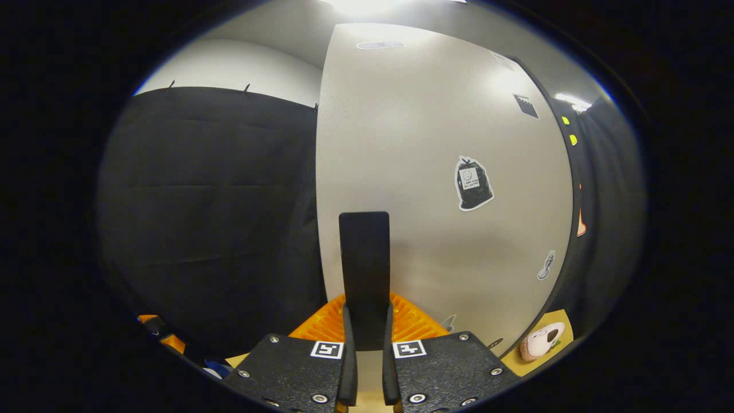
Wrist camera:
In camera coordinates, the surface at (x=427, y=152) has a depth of 17.6 centimetres.
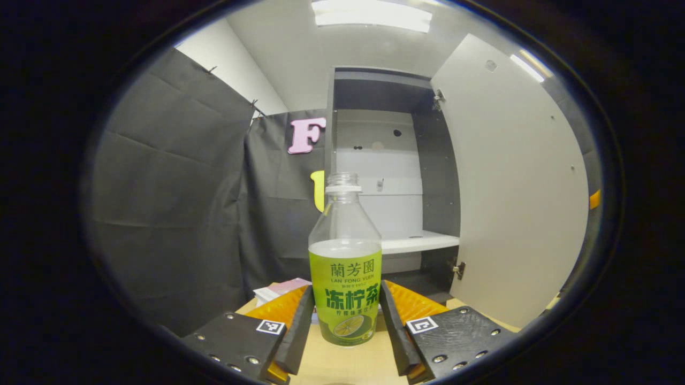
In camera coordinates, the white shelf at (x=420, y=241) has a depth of 40.0 centimetres.
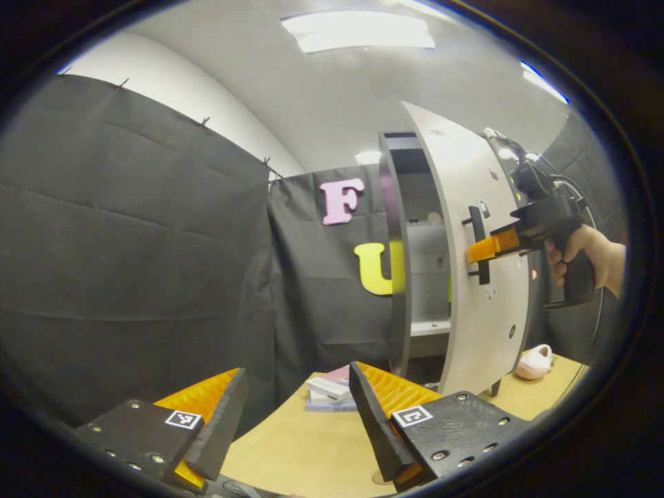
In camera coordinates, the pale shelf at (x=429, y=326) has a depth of 53.6 centimetres.
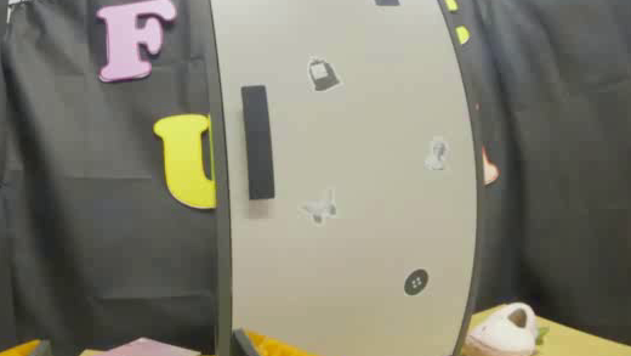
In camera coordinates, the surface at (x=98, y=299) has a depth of 95.2 centimetres.
